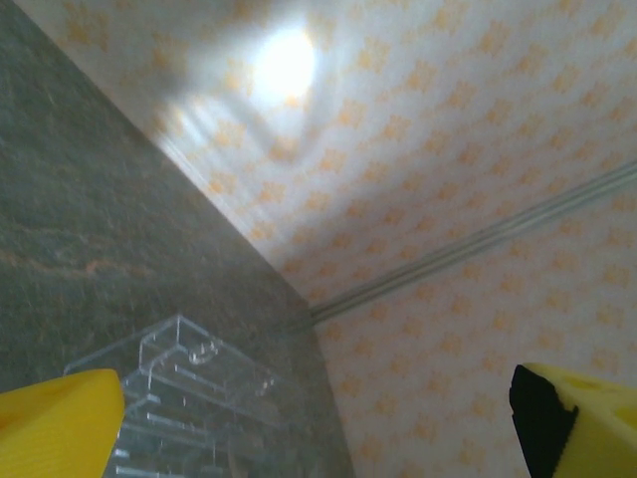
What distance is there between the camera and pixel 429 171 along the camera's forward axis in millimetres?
774

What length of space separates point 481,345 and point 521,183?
1.195ft

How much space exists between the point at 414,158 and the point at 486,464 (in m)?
0.58

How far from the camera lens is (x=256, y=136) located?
627mm

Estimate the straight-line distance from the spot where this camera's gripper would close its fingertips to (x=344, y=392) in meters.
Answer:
0.87

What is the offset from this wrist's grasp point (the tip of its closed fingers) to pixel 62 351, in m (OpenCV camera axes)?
(-0.184, 0.046, 0.188)

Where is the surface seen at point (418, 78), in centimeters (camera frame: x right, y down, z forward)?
(16.7, -25.7, 61.9)

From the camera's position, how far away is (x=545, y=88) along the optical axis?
2.256ft

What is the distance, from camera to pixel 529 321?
0.83 m

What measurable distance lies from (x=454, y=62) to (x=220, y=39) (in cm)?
35.9

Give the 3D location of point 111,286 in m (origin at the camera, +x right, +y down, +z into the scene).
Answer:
(-0.186, 0.043, 0.359)

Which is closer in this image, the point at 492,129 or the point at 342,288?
the point at 492,129

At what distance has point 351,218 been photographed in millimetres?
821

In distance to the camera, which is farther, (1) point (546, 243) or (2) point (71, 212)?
(1) point (546, 243)

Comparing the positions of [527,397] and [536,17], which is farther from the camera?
[536,17]

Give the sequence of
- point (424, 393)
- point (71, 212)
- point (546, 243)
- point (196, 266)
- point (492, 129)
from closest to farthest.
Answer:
point (71, 212)
point (196, 266)
point (492, 129)
point (424, 393)
point (546, 243)

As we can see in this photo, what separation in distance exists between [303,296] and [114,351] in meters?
0.67

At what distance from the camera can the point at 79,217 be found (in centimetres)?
35.9

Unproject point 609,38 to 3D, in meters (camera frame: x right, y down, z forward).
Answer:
(0.491, -0.334, 0.645)

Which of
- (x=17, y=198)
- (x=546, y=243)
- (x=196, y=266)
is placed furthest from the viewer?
(x=546, y=243)

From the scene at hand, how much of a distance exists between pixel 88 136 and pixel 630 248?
3.343ft

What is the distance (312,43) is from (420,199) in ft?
1.35

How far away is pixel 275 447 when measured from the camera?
50.9 centimetres

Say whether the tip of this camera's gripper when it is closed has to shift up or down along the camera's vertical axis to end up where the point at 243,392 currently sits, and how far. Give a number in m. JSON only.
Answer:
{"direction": "down", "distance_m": 0.099}

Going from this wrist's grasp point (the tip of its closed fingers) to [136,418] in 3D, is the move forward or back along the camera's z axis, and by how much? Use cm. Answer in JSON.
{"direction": "forward", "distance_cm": 15.5}

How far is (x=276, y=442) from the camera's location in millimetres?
519

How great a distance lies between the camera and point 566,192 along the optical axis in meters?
0.92
